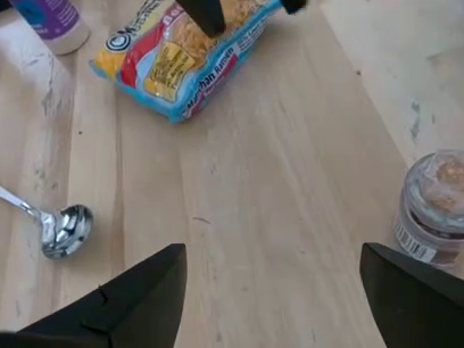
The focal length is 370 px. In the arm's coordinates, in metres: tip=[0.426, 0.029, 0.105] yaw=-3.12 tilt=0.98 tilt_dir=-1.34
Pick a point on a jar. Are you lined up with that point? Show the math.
Jar: at (450, 207)
Where the gripper would land if it went straight down: (315, 334)
Gap right in the image ≈ 0.066 m
Gap up in the image ≈ 0.033 m
Image right, in the arm's axes = (cos(yaw), sin(yaw)) = (cos(-3.12), sin(-3.12)) = (-1.000, -0.022)
Image up, in the arm's axes = (-sin(yaw), cos(yaw)) = (0.022, -1.000)
Move = gap right × image right + gap up × image up = 0.066 × (-1.000, -0.022) + 0.033 × (0.022, -1.000) = (-0.065, -0.034) m
Target = tip + move = (0.426, 0.029) + (-0.065, -0.034) = (0.361, -0.005) m
Length of the move = √((-0.065)² + (-0.034)²) = 0.073 m
Lined up (within 0.02 m)? 0.073 ≥ 0.02, so no
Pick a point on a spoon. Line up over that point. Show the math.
Spoon: at (43, 215)
Where the gripper would land if it went straight down: (315, 334)
Gap right in the image ≈ -0.188 m
Gap up in the image ≈ 0.094 m
Image right, in the arm's axes = (cos(yaw), sin(yaw)) = (cos(-3.12), sin(-3.12)) = (-1.000, -0.022)
Image up, in the arm's axes = (-sin(yaw), cos(yaw)) = (0.022, -1.000)
Move = gap right × image right + gap up × image up = -0.188 × (-1.000, -0.022) + 0.094 × (0.022, -1.000) = (0.190, -0.090) m
Target = tip + move = (0.426, 0.029) + (0.190, -0.090) = (0.616, -0.061) m
Length of the move = √(0.190² + (-0.090)²) = 0.210 m
Already lined up (within 0.02 m)? 0.210 ≥ 0.02, so no
